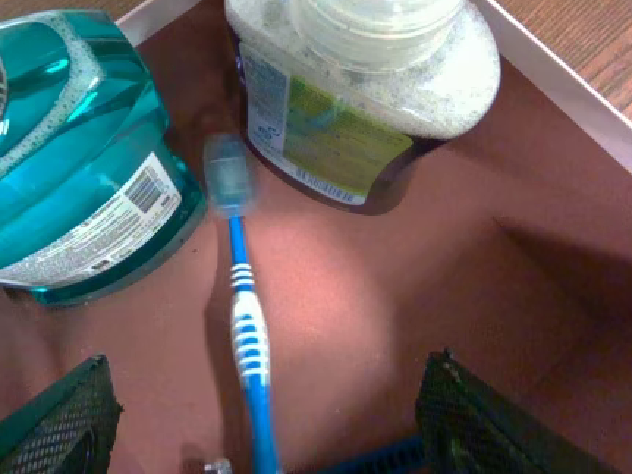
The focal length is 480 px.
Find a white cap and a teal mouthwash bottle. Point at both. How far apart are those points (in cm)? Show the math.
White cap: at (381, 2), depth ≈ 10.3 cm
Teal mouthwash bottle: at (52, 166), depth ≈ 9.3 cm
Difference across the image ≈ 7.6 cm
Depth difference = 10.3 - 9.3 = 1.0 cm
Distance = √(difference across the image² + depth difference²) = √(7.6² + 1.0²) = 7.7 cm
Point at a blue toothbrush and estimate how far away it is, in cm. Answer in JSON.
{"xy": [244, 298], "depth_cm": 20.1}
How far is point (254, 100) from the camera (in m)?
0.17
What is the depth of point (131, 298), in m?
0.21
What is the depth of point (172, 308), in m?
0.21
